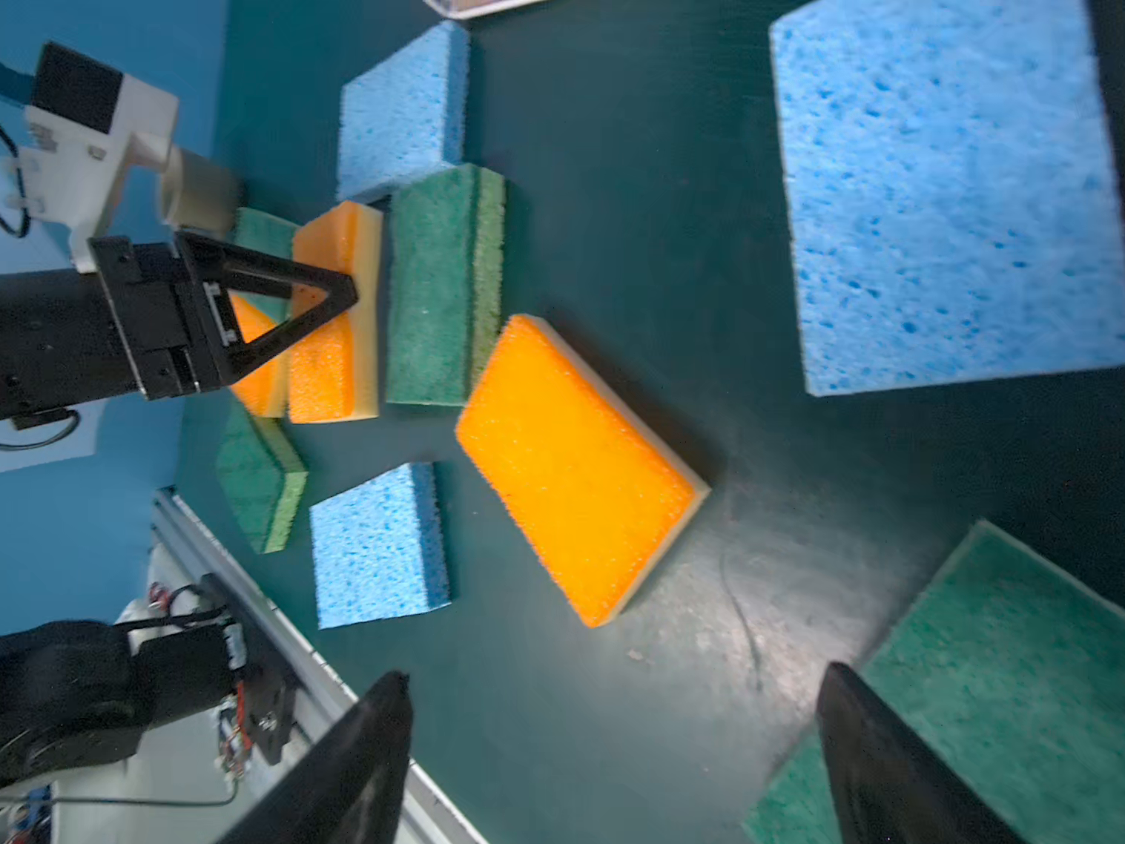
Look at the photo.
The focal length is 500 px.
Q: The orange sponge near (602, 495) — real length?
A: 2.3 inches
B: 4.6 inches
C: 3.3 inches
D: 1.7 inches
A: B
